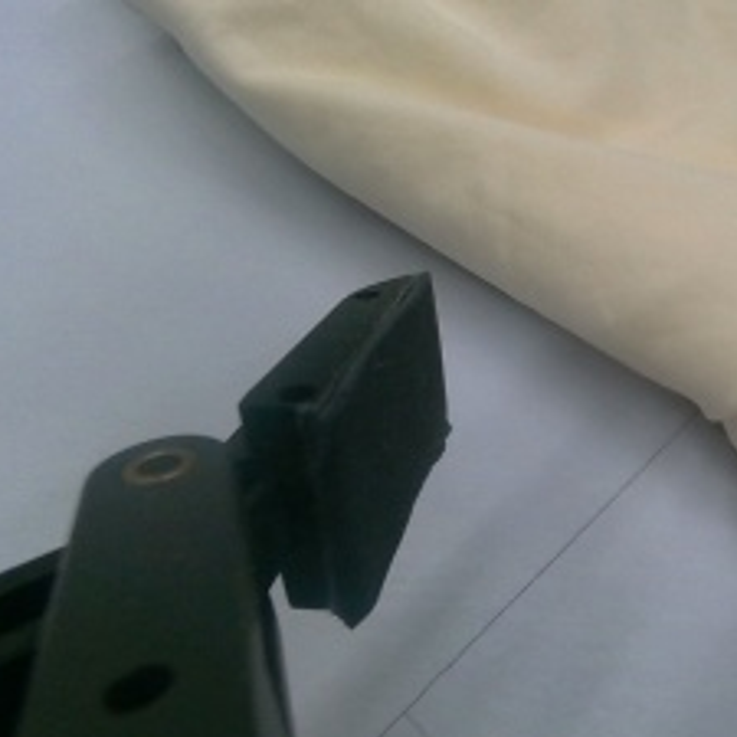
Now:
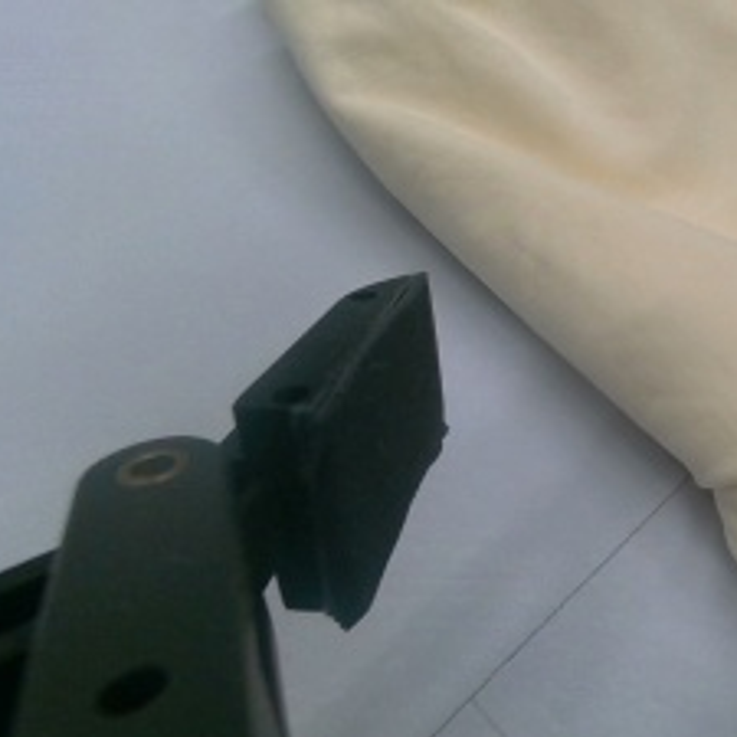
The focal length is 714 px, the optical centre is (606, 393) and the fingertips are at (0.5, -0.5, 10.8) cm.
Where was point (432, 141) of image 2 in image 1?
[366, 107]
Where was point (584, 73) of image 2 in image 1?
[501, 18]
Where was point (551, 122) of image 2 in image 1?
[480, 73]
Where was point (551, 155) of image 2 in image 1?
[490, 107]
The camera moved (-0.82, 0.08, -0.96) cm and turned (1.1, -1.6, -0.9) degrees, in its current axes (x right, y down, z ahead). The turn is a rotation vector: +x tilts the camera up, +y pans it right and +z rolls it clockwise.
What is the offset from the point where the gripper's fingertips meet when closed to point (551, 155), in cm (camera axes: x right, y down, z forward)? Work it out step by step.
Same point in image 1: (490, 107)
Lens distortion: small
Corrected for the turn = (490, 107) rotated by (-1.1, 1.6, 0.9) degrees = (516, 122)
Shift in x = 516 - 551 = -35 px
Pixels from centre = 516 - 606 = -90 px
Depth = (focal length * move right - pixels from centre * move ahead) / shift = (714 * (-0.82) - (-90) * (-0.96)) / (-35) = (-585.48 - 86.4) / (-35) = -671.88 / (-35) = 19.2 cm
Right of the camera = (x - centre x) * depth / focal length = (551 - 606) * 19.2 / 714 = -1.5 cm
Down from the camera = (y - centre y) * depth / focal length = (155 - 393) * 19.2 / 714 = -6.4 cm
Offset = (right, down, depth) - fingertips = (-1.5, -6.4, 19.2) - (0.5, -0.5, 10.8) = (-2.0, -5.9, 8.4) cm
Between the fingers? no
